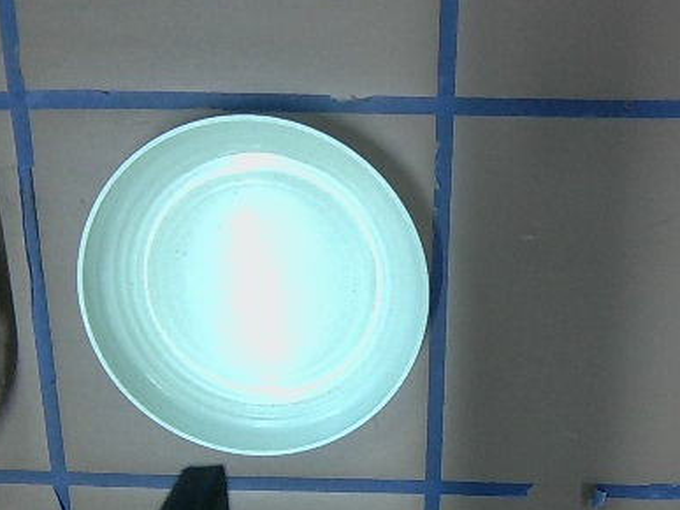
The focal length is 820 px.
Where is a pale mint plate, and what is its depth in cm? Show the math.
Pixel: (253, 271)
Endpoints: (78, 285), (427, 285)
Size in the image = 427 - 78 = 349 px
True size ≈ 19.5 cm
Depth = focal length * true size / size in the image = 820 * 19.5 / 349 = 45.8 cm
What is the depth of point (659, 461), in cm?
51.2
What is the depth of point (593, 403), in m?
0.502
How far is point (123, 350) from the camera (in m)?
0.477
